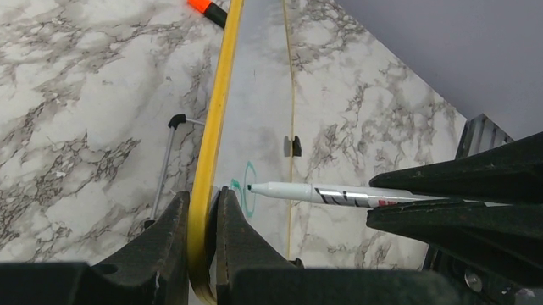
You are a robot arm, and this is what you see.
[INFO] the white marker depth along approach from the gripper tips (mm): 13
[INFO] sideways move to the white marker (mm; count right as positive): +71
